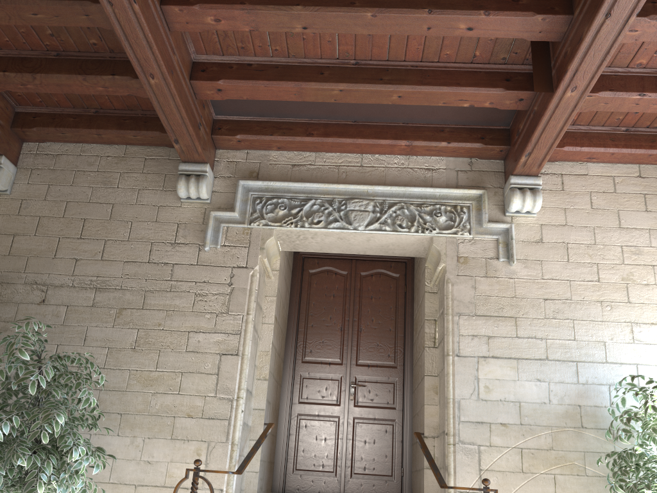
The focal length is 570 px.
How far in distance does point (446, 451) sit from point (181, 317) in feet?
6.20

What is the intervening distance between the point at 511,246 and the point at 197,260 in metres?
2.13

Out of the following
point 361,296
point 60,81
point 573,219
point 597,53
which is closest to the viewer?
point 597,53

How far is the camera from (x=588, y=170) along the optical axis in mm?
4041

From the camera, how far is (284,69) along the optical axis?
3.49 m

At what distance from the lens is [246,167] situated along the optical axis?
414 centimetres

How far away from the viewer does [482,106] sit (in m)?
3.53

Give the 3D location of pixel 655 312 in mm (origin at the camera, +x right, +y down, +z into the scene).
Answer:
(2109, 253, 3667)

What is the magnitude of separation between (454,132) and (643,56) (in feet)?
3.93

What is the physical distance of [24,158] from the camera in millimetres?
4227

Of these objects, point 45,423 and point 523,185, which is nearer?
point 45,423

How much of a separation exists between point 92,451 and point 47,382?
22.1 inches

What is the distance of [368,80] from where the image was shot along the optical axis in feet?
11.3

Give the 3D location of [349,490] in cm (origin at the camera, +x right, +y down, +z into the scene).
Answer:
(16, 171, 446)

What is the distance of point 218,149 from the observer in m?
4.20

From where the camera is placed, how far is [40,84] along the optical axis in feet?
11.8

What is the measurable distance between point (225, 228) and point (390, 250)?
1.20 metres

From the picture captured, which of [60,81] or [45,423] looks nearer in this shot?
[45,423]

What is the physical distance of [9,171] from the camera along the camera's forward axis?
4.11 metres

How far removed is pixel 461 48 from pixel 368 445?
3015mm

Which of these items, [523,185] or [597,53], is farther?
[523,185]

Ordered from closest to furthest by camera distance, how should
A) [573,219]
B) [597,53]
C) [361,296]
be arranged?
[597,53], [573,219], [361,296]

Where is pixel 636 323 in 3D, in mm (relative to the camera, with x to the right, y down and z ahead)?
(1974, 322, 3647)
